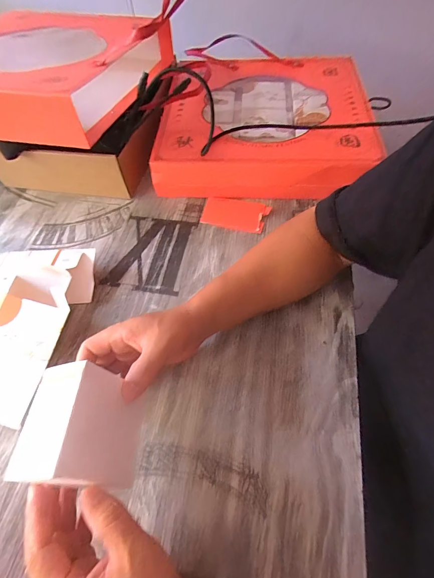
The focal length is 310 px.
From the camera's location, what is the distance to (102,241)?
0.50 meters

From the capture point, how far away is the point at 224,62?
63.8 centimetres

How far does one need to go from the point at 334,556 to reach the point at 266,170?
0.47m

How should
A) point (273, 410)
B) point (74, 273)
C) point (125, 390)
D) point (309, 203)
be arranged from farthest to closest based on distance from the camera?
1. point (309, 203)
2. point (74, 273)
3. point (273, 410)
4. point (125, 390)

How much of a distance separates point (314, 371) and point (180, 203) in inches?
13.84

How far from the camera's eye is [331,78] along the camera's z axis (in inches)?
23.67

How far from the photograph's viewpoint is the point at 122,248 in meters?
0.49

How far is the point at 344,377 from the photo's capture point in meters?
0.37

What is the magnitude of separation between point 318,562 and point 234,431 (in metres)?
0.13

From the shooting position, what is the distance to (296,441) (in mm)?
335

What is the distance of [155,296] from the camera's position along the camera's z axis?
1.437ft

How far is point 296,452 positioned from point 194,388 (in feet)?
0.43

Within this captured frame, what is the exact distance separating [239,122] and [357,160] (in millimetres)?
223

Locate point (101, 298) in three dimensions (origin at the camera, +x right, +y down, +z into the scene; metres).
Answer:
(-0.165, 0.014, 0.442)

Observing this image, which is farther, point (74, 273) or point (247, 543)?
point (74, 273)

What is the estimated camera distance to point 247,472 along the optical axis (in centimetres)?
32.4

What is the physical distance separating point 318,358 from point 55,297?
33.9 centimetres

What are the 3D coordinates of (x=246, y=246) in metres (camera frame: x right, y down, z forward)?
(0.046, -0.067, 0.481)

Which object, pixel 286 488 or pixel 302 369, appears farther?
pixel 302 369

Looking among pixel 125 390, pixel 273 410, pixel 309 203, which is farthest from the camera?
pixel 309 203

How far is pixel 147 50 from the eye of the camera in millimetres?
621

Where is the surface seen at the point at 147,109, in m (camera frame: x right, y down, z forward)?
(-0.114, -0.293, 0.502)

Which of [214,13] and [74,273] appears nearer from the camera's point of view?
[74,273]
